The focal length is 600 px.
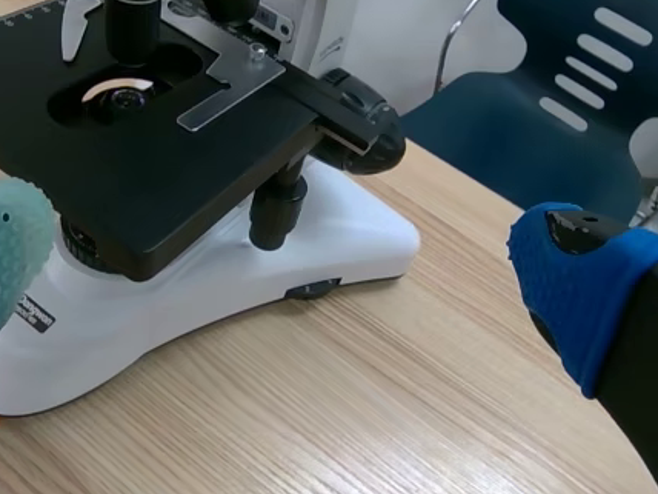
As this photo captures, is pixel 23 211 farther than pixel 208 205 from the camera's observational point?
No

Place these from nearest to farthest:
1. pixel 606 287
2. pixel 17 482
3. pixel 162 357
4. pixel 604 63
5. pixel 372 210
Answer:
pixel 606 287 → pixel 17 482 → pixel 162 357 → pixel 372 210 → pixel 604 63

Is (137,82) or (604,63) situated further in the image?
(604,63)

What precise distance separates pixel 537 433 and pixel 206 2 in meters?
0.339

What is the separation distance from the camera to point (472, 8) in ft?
3.843

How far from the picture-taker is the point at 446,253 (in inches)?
19.29

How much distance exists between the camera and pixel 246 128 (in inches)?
10.03

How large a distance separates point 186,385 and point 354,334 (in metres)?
0.118

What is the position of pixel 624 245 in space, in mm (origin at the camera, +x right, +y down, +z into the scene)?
(45, 0, 91)

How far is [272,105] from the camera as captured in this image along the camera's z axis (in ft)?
0.883

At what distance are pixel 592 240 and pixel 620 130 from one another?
4.064ft

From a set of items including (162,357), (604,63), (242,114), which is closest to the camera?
(242,114)

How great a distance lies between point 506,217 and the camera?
538mm

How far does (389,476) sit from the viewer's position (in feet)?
1.197

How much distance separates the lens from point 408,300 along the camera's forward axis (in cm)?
45.0

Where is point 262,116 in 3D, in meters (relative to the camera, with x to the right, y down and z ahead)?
(-0.030, -0.058, 0.262)

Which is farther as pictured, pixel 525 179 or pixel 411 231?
pixel 525 179

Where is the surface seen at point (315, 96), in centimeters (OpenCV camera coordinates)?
(-0.6, -7.1, 28.1)

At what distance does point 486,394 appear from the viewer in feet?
1.369

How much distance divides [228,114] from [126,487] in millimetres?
205

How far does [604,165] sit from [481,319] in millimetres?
847

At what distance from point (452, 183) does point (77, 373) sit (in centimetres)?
35.9

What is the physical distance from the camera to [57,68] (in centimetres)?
24.8
